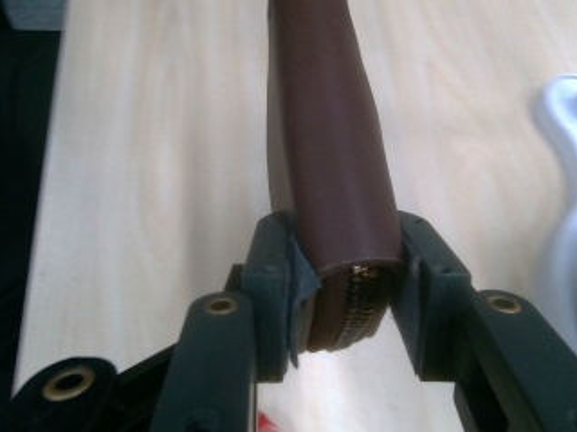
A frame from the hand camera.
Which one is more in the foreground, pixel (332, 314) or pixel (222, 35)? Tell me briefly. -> Looks like pixel (332, 314).
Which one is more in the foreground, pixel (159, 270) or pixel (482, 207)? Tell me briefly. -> Looks like pixel (159, 270).
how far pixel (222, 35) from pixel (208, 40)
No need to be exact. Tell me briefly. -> roughly 1 cm
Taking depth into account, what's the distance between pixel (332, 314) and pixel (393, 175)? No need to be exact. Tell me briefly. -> Just about 17 cm.
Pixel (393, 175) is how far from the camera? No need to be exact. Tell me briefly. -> Around 24 cm.
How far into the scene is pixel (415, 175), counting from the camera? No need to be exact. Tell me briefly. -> Close to 24 cm.
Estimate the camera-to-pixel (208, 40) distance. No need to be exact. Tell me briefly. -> It's about 26 cm away.
